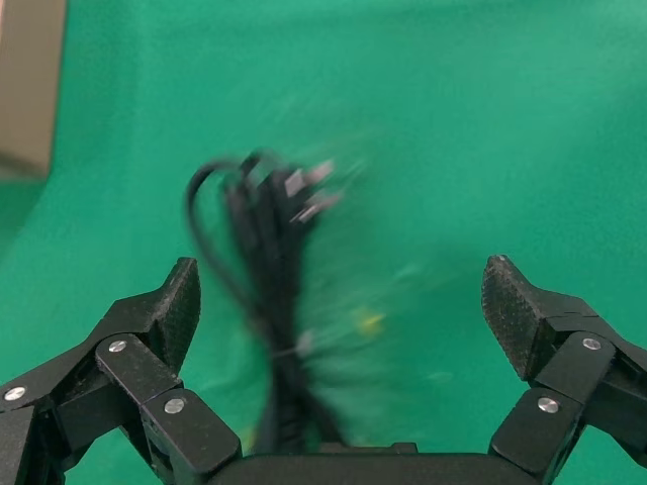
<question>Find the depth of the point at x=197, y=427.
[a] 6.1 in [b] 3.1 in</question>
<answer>b</answer>
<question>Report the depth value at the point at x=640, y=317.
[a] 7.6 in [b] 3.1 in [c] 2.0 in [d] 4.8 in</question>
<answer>a</answer>
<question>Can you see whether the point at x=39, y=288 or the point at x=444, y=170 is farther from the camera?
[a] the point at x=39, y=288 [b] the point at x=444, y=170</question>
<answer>a</answer>
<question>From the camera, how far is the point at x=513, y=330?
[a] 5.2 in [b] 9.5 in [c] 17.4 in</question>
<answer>a</answer>
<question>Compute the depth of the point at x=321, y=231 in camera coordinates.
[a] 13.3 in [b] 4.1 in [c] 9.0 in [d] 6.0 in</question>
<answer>c</answer>
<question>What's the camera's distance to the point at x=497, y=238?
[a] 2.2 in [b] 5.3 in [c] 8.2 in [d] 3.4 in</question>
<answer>c</answer>
